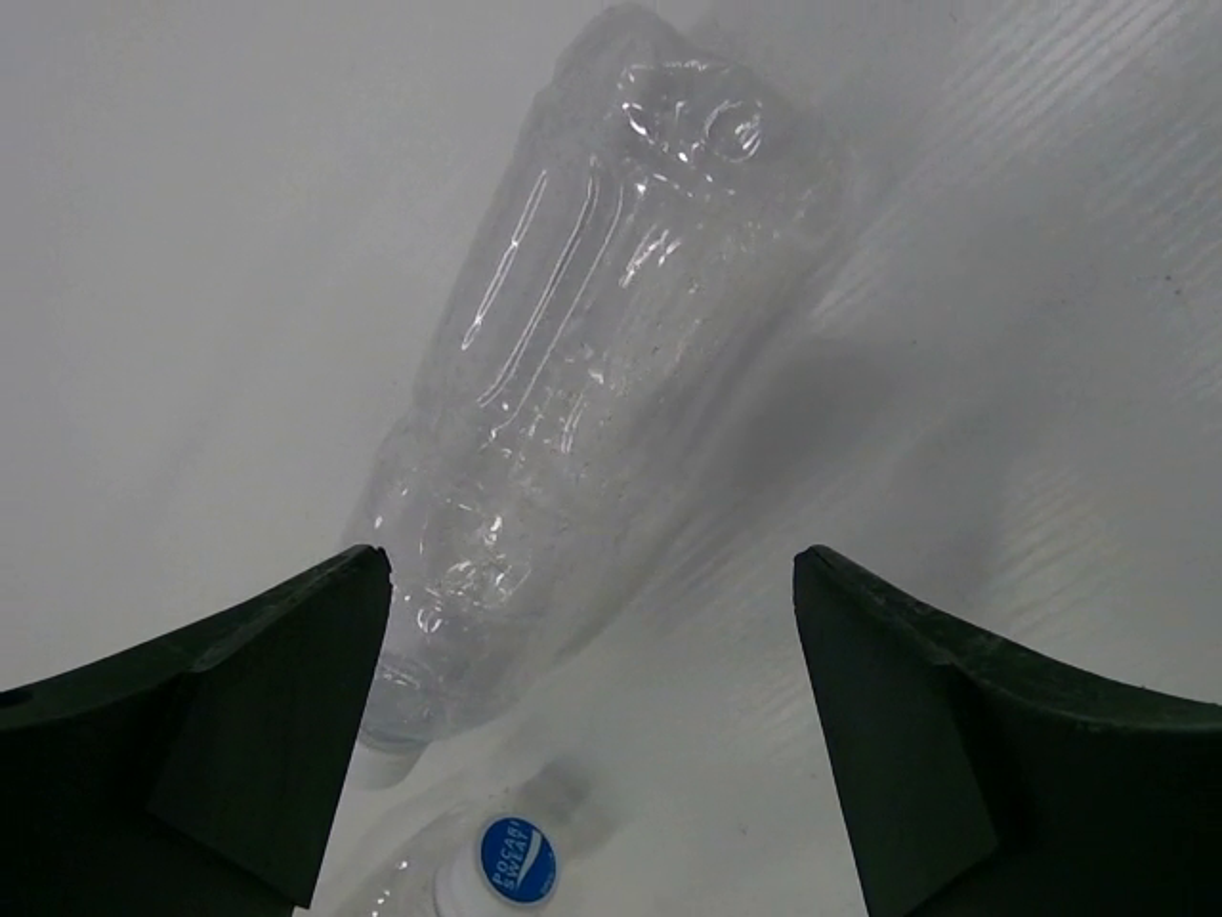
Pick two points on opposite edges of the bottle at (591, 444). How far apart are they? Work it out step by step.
Physical size ≈ 8.9 cm
Endpoints: (429, 354), (692, 501)
Size in pixels = sqrt((692 - 429)^2 + (501 - 354)^2) = 301 px
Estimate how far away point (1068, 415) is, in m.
0.162
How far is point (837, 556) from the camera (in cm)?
13.2
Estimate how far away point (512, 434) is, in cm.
21.7
